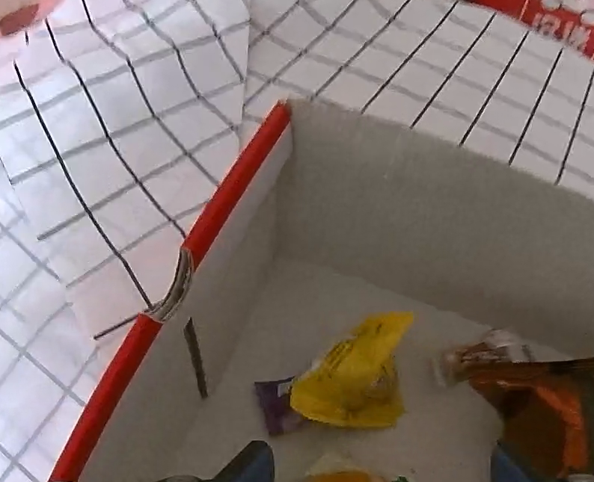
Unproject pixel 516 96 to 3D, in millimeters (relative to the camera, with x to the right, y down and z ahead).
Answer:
(181, -128, 440)

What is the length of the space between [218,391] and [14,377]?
11.5 centimetres

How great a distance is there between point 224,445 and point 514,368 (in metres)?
0.144

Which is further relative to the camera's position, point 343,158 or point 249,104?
point 249,104

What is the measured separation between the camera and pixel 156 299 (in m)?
0.304

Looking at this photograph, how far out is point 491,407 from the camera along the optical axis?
0.883 feet

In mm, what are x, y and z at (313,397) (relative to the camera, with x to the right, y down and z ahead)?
(7, 68, 240)

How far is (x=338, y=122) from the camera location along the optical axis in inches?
9.67

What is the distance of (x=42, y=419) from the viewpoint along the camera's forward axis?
0.847ft

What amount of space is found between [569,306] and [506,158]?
0.160 metres

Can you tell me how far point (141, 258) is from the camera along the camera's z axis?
0.320 metres

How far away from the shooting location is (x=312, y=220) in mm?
292

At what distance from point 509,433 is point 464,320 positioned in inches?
2.97

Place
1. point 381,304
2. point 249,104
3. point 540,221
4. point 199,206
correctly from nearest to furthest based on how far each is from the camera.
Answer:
1. point 540,221
2. point 381,304
3. point 199,206
4. point 249,104

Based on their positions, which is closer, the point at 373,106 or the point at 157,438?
the point at 157,438

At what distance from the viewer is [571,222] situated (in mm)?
232

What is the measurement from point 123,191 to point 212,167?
6.1cm

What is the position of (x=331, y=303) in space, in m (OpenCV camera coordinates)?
(0.019, 0.034, 0.303)

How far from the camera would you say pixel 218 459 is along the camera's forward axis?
9.85 inches

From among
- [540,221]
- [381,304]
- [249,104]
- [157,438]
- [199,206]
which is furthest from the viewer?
[249,104]

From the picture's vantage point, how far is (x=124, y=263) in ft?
1.041

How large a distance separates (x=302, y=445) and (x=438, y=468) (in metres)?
0.067

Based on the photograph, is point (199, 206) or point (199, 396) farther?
point (199, 206)
